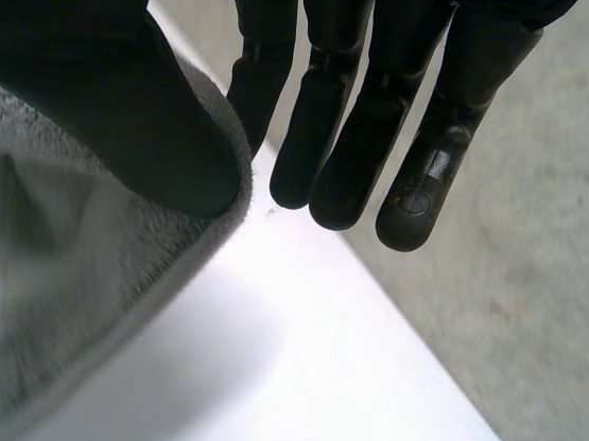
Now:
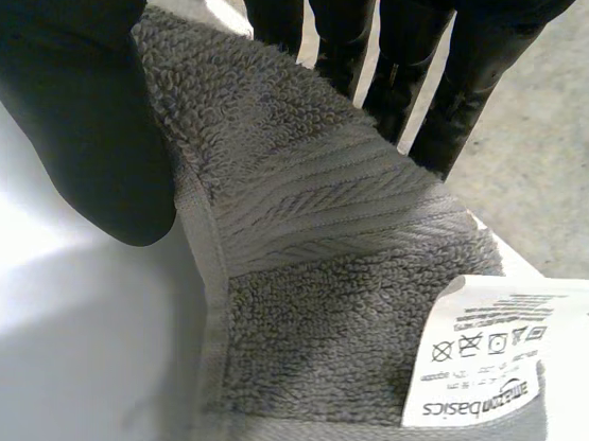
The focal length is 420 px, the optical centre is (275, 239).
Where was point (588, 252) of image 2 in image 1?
[471, 331]
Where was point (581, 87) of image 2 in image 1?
[483, 170]
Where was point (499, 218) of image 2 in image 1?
[395, 283]
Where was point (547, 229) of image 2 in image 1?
[437, 302]
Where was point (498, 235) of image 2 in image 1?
[392, 300]
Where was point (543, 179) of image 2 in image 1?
[440, 252]
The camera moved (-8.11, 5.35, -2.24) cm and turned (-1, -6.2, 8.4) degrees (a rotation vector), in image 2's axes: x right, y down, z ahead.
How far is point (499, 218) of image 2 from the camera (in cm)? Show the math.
Same point in image 1: (395, 283)
Lens distortion: small
Corrected for the turn = (395, 283) rotated by (1, 6.2, -8.4) degrees = (450, 255)
Disparity in x = 450 - 499 = -49 px
Pixels from centre = 450 - 275 = 175 px
Depth = (focal length * move right - pixels from centre * move ahead) / disparity = (420 * (-8.11) - 175 * (-2.24)) / (-49) = (-3406.2 - (-392)) / (-49) = -3014.2 / (-49) = 61.5 cm
